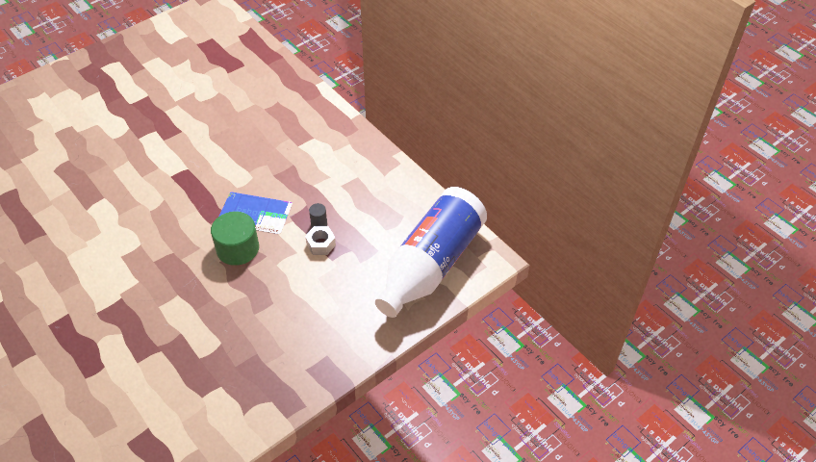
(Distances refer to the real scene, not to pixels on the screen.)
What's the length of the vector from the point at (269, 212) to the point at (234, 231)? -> Roughly 8 cm.
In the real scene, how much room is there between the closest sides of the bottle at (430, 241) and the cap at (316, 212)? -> Roughly 11 cm.
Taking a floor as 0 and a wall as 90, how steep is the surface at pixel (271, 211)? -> Roughly 0°.
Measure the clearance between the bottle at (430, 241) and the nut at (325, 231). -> Roughly 9 cm.
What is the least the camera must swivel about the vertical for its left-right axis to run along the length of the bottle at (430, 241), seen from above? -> Roughly 57°.
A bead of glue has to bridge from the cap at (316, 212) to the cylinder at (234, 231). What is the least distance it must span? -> Roughly 7 cm.
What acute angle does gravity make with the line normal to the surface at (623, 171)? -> Roughly 90°.
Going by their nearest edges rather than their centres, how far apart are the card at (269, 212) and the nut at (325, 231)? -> Roughly 4 cm.
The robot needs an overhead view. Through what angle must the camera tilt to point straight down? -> Roughly 38°.
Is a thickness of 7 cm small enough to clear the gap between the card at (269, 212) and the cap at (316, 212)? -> No.
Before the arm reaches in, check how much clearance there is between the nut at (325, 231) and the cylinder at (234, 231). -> Roughly 6 cm.
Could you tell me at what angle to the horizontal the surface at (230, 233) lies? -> Roughly 0°.
